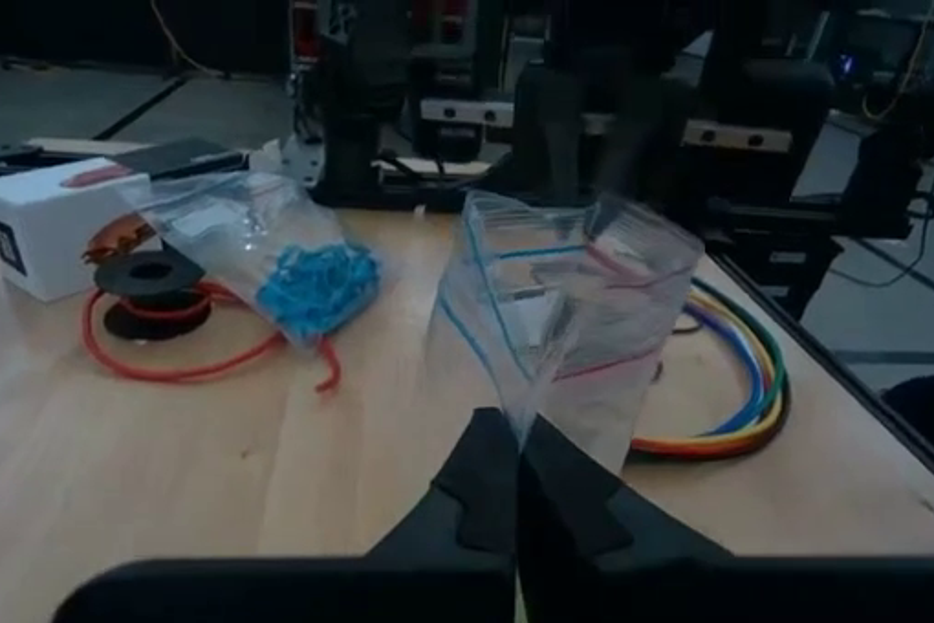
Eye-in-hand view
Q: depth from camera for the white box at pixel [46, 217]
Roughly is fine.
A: 0.39 meters.
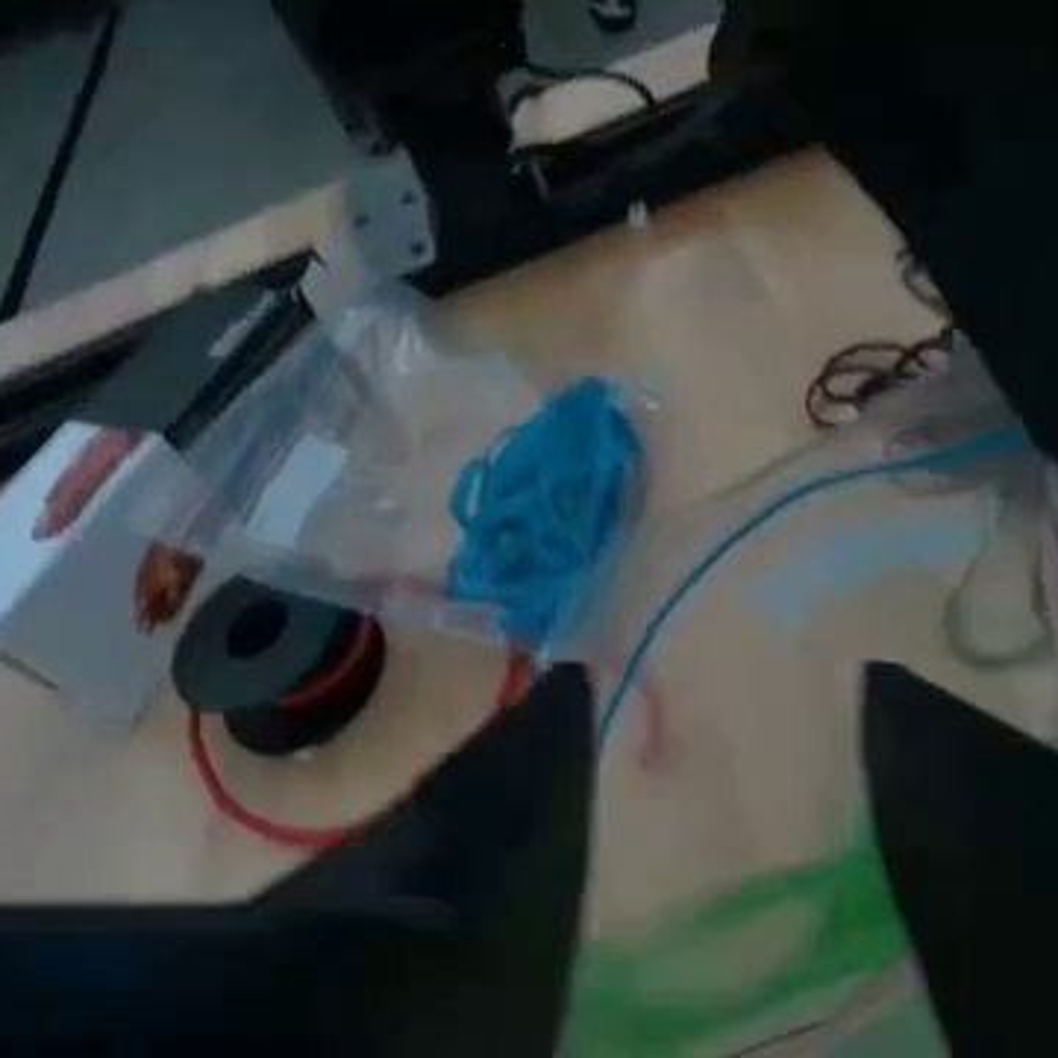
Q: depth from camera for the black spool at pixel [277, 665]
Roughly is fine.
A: 0.33 meters.
